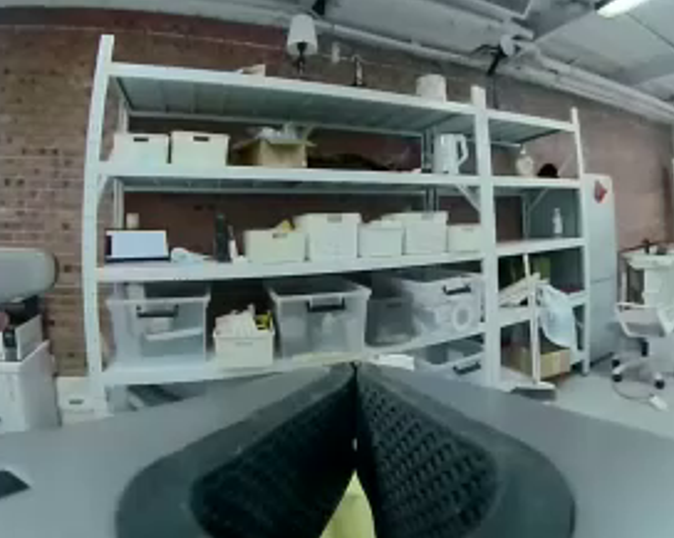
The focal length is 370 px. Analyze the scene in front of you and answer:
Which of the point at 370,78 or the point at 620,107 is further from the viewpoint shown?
the point at 620,107

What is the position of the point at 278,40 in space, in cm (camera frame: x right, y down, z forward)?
(-41.2, -149.4, 217.7)

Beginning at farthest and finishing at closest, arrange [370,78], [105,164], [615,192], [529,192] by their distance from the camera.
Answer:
[615,192] > [529,192] > [370,78] > [105,164]

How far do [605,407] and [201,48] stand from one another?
3392 mm

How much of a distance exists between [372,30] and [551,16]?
1528 mm

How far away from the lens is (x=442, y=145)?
2.038 meters

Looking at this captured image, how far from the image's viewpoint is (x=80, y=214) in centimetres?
191.5

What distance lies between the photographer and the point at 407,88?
2.527 metres

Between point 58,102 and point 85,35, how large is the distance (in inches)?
17.83

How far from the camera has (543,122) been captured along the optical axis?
2.196 metres

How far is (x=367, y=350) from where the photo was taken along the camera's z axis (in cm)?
179.0

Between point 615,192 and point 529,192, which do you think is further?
point 615,192

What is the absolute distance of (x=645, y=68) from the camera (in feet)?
9.813

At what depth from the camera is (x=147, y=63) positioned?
6.308 ft

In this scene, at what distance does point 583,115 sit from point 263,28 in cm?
336.5

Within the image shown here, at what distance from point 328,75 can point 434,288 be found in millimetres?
1541

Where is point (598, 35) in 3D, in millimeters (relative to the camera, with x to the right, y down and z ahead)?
(2464, -2075, 2574)

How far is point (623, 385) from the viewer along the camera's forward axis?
2.225 metres

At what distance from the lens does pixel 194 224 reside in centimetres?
210.3

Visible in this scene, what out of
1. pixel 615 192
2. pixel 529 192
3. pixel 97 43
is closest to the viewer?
pixel 97 43

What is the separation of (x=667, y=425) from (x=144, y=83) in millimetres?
3222

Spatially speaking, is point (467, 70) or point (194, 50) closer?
point (194, 50)

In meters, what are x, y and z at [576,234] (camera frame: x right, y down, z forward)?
(1.785, -0.199, 2.500)
